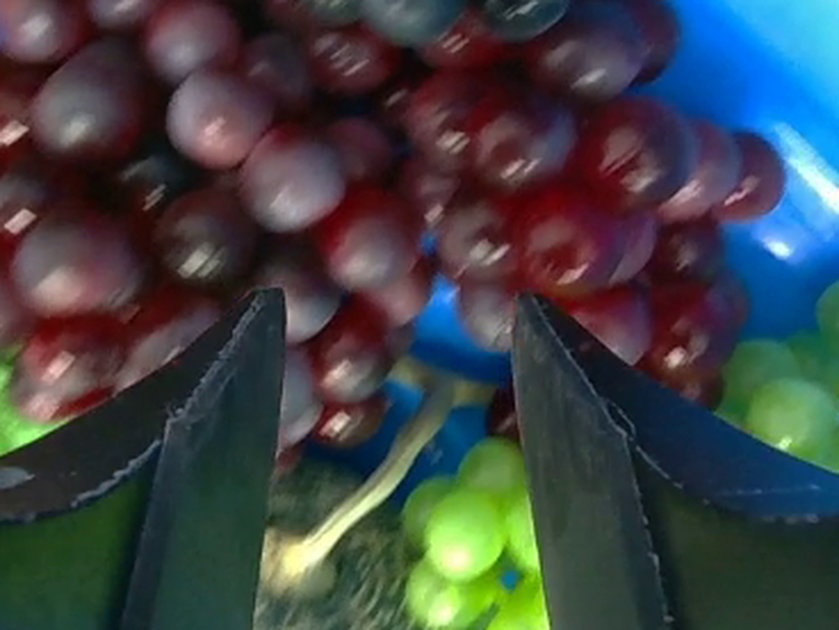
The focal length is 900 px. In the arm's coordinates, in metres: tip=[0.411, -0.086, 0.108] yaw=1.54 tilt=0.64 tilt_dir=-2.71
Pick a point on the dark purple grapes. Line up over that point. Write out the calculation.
Dark purple grapes: pixel (263, 94)
Going straight down, the gripper lands at: (448, 246)
Gap right in the image ≈ -0.039 m
Gap up in the image ≈ 0.029 m
Image right, in the arm's axes = (cos(yaw), sin(yaw)) = (cos(1.54), sin(1.54)) = (0.031, 1.000)
Image up, in the arm's axes = (-sin(yaw), cos(yaw)) = (-1.000, 0.031)
Move = gap right * image right + gap up * image up = -0.039 * (0.031, 1.000) + 0.029 * (-1.000, 0.031) = (-0.030, -0.038) m
Target = tip + move = (0.411, -0.086) + (-0.030, -0.038) = (0.381, -0.124) m
Distance to move = sqrt((-0.030)^2 + (-0.038)^2) = 0.048 m
Lined up already (within 0.02 m)? 0.048 >= 0.02, so no
